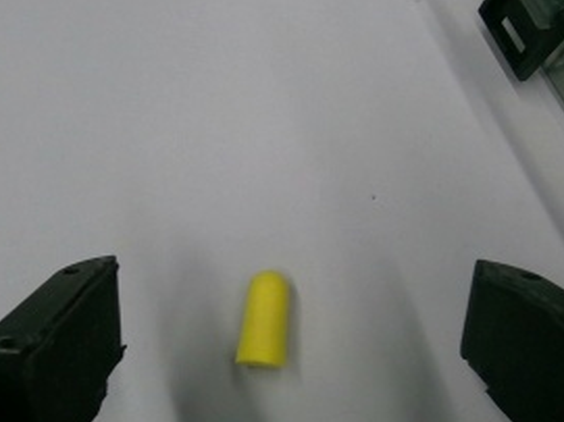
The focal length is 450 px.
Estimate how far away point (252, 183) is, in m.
0.135
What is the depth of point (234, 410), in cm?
11.7
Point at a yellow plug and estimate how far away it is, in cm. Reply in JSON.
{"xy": [265, 319], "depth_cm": 11.2}
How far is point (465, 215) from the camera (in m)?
0.126
